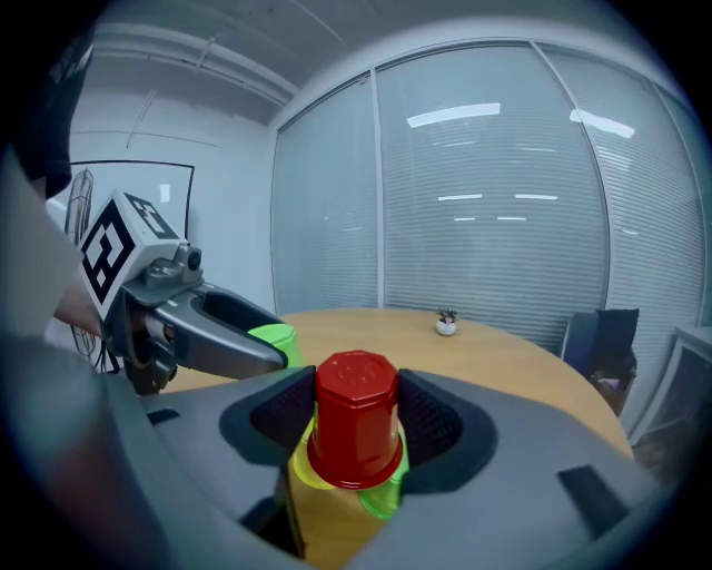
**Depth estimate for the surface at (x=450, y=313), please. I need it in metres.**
It's about 0.47 m away.

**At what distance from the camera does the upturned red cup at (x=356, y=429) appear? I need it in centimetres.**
8 cm or so.

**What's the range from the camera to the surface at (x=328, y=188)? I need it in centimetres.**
About 97 cm.

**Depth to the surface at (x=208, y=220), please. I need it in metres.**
Roughly 1.05 m from the viewpoint.

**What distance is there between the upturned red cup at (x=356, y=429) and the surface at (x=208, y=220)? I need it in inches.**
I get 66 in.

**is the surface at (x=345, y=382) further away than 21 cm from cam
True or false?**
false

